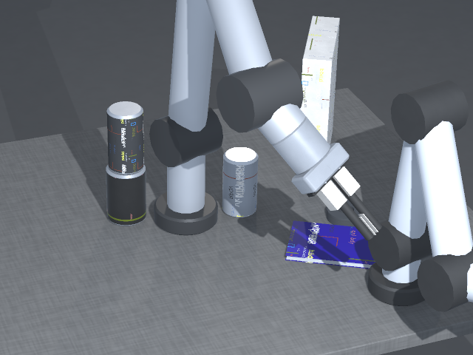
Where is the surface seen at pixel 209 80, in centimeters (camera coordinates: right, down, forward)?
(-4.8, -17.2, 248.0)

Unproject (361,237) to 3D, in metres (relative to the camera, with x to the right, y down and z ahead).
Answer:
(0.231, 0.110, 2.595)

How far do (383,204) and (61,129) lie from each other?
239.5 centimetres

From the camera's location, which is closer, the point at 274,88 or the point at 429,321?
the point at 274,88

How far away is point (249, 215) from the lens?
2663 millimetres

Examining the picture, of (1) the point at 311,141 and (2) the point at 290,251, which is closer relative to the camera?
(1) the point at 311,141

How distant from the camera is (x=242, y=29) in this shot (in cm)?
218.2

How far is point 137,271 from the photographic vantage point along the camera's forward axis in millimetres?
2499

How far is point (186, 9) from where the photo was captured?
2381mm

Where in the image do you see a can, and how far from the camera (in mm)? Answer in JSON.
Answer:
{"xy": [125, 137], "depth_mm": 2531}

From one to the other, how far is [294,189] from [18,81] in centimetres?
267.8

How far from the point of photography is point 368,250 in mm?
2556

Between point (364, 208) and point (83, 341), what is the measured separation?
0.518m

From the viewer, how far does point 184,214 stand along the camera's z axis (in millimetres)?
2603

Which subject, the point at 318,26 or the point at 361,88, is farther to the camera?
the point at 361,88

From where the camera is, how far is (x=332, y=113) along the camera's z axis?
2881mm

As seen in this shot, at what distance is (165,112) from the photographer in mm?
5055

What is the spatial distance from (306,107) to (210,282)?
44.6 centimetres
